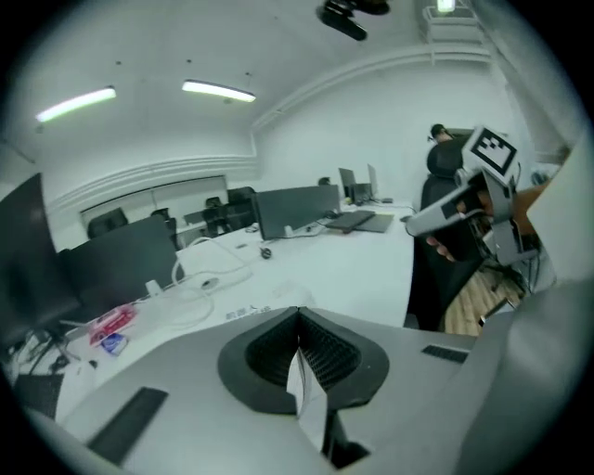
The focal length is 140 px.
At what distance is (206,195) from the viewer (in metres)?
3.17

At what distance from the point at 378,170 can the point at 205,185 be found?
3845 millimetres

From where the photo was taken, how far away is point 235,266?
0.50 metres

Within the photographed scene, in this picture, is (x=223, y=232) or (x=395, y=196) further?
(x=223, y=232)

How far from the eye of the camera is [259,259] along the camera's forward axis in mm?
541

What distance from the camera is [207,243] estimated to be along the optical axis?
90.6 centimetres

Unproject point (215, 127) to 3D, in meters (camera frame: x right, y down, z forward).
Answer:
(-1.942, -2.665, 2.552)

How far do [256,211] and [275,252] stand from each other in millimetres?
218

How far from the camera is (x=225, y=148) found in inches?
112.73

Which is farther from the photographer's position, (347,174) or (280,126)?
(280,126)

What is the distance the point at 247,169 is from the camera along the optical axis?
366.6 centimetres

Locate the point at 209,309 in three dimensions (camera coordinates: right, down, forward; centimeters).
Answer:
(-21.3, 17.3, 28.7)

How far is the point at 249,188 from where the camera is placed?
1.50 metres

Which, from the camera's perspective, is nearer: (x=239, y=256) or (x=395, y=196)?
(x=239, y=256)

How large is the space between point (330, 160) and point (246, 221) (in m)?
1.93

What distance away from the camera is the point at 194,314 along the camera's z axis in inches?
10.58

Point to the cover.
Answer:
[302,384]

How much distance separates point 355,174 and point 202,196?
3.54 m
